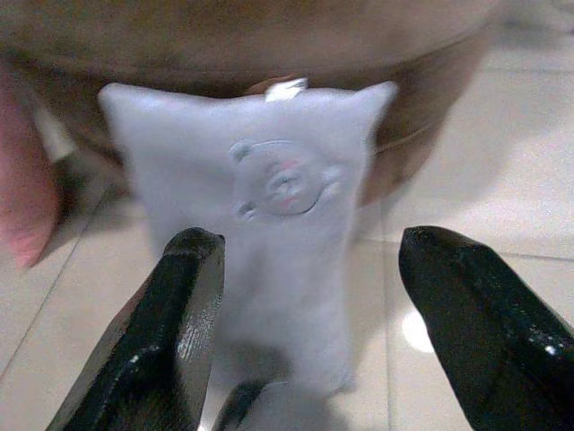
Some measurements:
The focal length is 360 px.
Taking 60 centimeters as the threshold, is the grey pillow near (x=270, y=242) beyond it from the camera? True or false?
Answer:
False.
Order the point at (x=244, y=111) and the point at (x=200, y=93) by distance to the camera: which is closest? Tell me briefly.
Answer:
The closer one is the point at (x=244, y=111).
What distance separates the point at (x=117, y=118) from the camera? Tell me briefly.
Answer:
About 36.2 centimeters.
